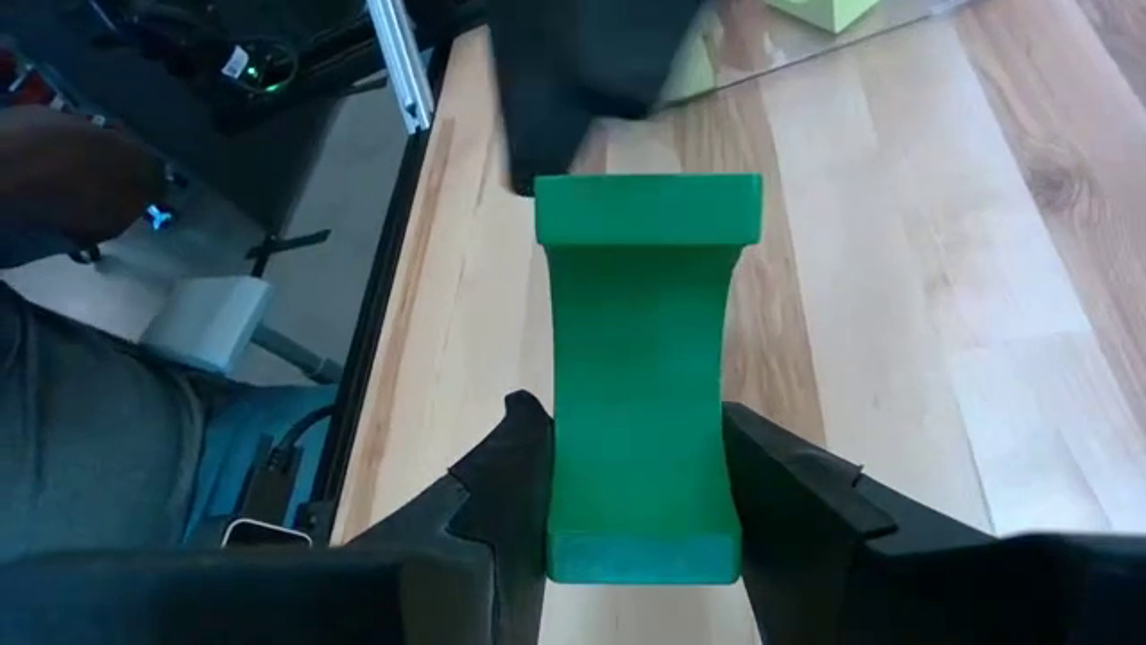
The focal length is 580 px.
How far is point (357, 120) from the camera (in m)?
2.293
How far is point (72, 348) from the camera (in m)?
0.521
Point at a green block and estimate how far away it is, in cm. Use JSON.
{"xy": [647, 233], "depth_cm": 8.6}
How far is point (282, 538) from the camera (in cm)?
25.9
